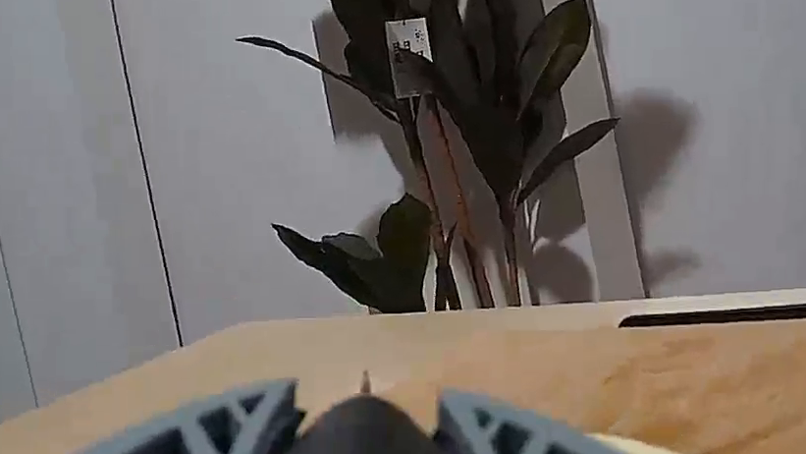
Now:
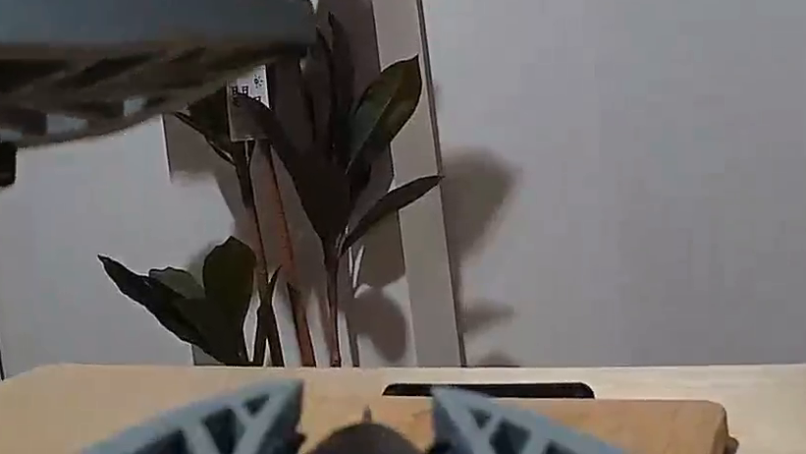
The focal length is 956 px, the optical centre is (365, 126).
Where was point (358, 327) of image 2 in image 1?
[539, 282]
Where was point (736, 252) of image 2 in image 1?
out of view
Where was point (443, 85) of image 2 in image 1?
[610, 25]
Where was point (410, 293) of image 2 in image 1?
[592, 243]
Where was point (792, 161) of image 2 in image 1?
out of view
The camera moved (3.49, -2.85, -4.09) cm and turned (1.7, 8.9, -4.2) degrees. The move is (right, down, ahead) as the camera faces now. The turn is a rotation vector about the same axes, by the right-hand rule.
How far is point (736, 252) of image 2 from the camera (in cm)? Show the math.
Match in image 1: out of view, so can't triangulate
Depth: about 159.0 cm
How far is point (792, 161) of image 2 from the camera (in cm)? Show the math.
Match in image 1: out of view, so can't triangulate
Depth: about 153.8 cm
